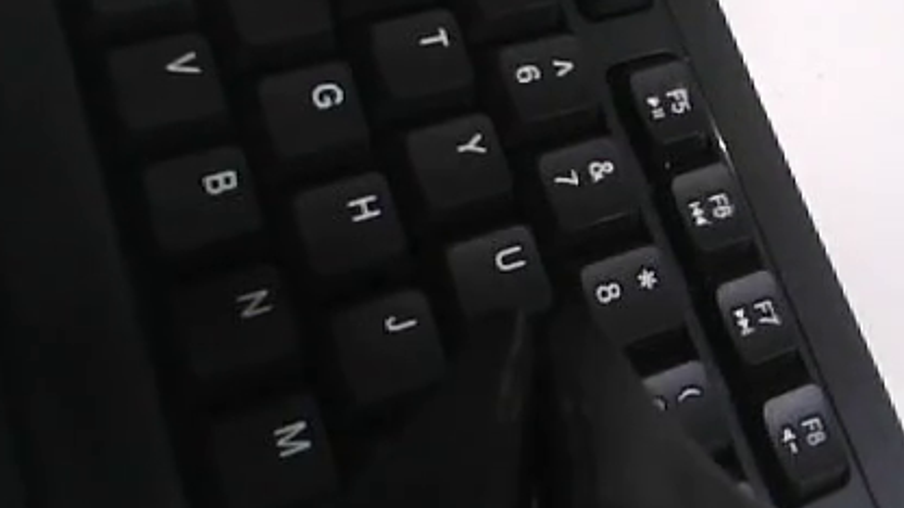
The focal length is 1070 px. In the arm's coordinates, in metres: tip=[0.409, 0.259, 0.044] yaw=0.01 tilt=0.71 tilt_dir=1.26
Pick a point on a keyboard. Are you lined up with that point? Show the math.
Keyboard: pixel (281, 40)
Going straight down, the gripper lands at: (460, 449)
Offset right in the picture ~ -0.030 m
Offset up in the picture ~ 0.060 m
Picture right, in the arm's axes = (cos(yaw), sin(yaw)) = (cos(0.01), sin(0.01)) = (1.000, 0.010)
Picture up, in the arm's axes = (-sin(yaw), cos(yaw)) = (-0.010, 1.000)
Move = offset right * picture right + offset up * picture up = -0.030 * (1.000, 0.010) + 0.060 * (-0.010, 1.000) = (-0.031, 0.060) m
Goal = tip + move = (0.409, 0.259) + (-0.031, 0.060) = (0.378, 0.319) m
Length of the move = sqrt((-0.031)**2 + 0.060**2) = 0.068 m
Lined up (within 0.02 m)? 0.068 >= 0.02, so no
